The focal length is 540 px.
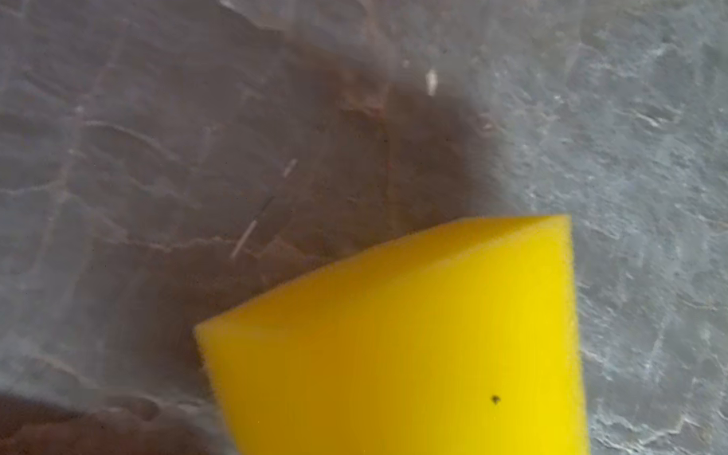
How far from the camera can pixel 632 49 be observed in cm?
15.4

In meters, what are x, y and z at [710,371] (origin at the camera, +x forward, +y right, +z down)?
(0.174, 0.115, 0.045)

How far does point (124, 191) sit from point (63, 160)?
0.012 metres

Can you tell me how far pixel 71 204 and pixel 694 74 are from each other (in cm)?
17.3

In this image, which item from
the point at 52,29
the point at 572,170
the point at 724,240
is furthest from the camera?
the point at 724,240

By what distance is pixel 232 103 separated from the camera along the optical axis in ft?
0.386

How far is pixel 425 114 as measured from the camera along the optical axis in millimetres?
133

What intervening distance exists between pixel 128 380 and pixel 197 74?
0.062 meters

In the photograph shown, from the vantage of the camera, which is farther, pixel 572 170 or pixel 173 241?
pixel 572 170

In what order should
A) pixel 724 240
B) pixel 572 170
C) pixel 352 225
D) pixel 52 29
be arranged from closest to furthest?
pixel 52 29 < pixel 352 225 < pixel 572 170 < pixel 724 240

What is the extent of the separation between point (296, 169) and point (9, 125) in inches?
2.17

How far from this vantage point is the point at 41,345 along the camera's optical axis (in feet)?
0.355

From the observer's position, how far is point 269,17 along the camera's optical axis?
11.9 cm

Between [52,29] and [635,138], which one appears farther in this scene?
[635,138]

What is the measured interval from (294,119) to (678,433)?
0.503ft

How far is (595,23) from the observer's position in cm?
14.9

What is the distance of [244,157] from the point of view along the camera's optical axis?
0.119 metres

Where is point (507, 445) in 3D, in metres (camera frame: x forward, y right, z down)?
(0.095, 0.026, 0.037)

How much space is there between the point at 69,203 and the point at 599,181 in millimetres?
134

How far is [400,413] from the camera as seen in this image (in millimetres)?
85

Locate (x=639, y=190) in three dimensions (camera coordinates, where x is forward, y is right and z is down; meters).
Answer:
(0.158, 0.082, -0.010)

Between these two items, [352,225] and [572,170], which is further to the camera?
[572,170]

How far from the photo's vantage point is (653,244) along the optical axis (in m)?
0.161
